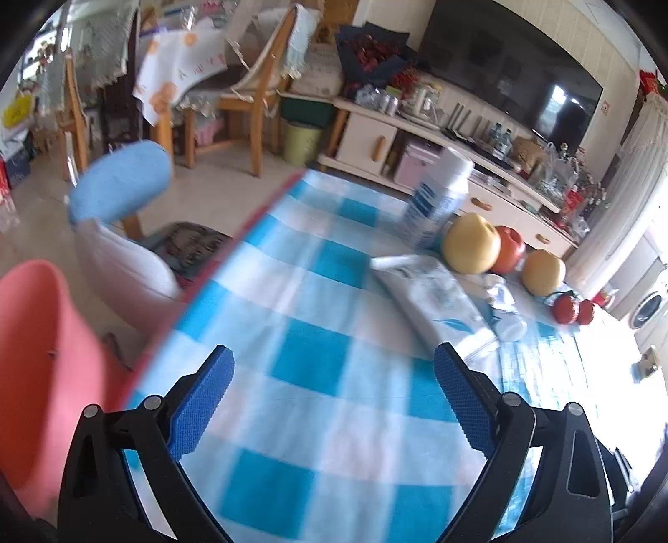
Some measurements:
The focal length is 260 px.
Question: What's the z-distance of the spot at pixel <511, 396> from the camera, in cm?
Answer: That's 6.5 cm.

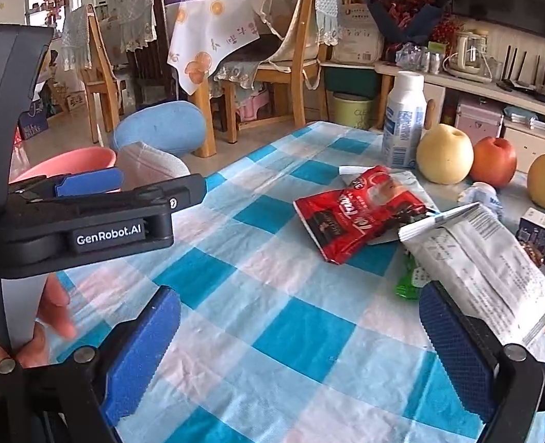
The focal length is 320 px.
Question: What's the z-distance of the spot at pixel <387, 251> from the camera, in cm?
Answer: That's 28.4 cm.

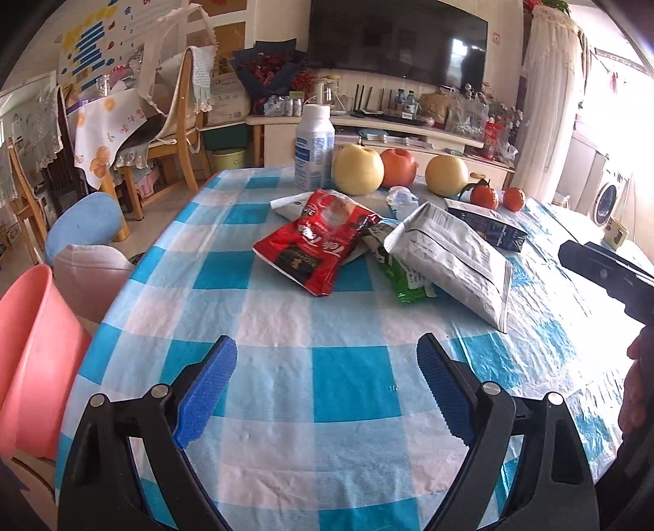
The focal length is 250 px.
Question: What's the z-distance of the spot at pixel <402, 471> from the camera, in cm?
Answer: That's 10.7 cm.

